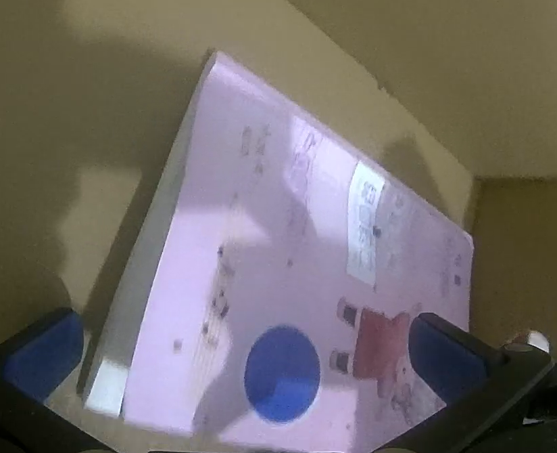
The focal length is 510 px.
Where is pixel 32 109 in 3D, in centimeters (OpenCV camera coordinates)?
(-7.1, -3.3, 13.3)

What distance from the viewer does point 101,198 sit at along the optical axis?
148 millimetres

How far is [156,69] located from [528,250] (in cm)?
21.9

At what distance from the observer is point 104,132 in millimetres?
148

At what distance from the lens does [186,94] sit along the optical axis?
0.545 ft

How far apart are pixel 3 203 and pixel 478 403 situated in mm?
127

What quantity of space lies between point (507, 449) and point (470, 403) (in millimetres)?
16

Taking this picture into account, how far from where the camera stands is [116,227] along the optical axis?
0.152 metres

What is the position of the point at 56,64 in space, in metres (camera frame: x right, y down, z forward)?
(-0.066, -0.048, 0.137)

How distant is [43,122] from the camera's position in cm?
13.6

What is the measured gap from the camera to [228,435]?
165 millimetres

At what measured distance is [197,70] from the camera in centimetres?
16.9

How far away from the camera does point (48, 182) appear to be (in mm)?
137
